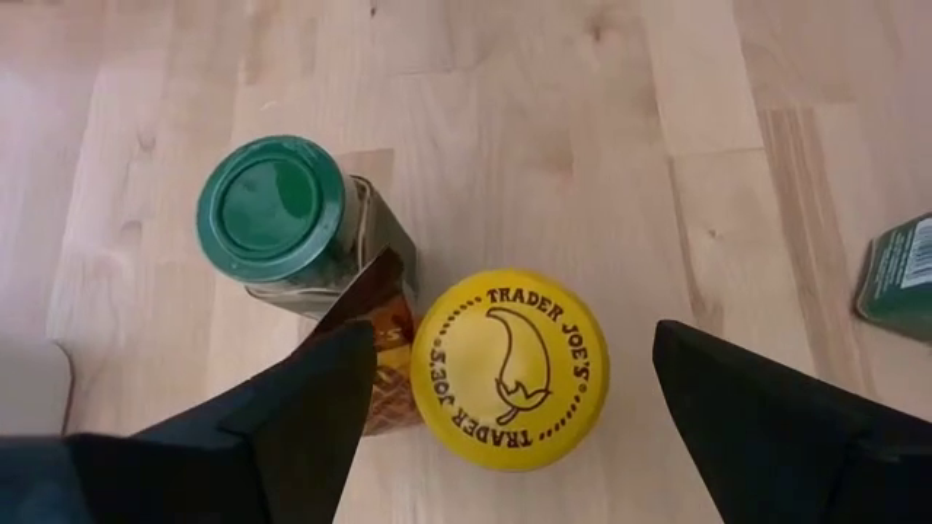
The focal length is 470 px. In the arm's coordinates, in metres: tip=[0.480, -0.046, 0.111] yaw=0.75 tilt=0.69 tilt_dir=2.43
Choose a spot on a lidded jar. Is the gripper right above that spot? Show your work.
Lidded jar: at (508, 368)
Where the gripper would land: (513, 350)
Offset right in the image ≈ -0.002 m
Offset up in the image ≈ -0.004 m
Image right, in the arm's axes = (cos(yaw), sin(yaw)) = (cos(0.75), sin(0.75)) = (0.732, 0.682)
Image up, in the arm's axes = (-sin(yaw), cos(yaw)) = (-0.682, 0.732)
Move = offset right × image right + offset up × image up = -0.002 × (0.732, 0.682) + (-0.004) × (-0.682, 0.732) = (0.001, -0.004) m
Goal = tip + move = (0.480, -0.046) + (0.001, -0.004) = (0.481, -0.050) m
Distance to move = √(0.001² + (-0.004)²) = 0.004 m
Lined up (within 0.02 m)? 0.004 < 0.02, so yes
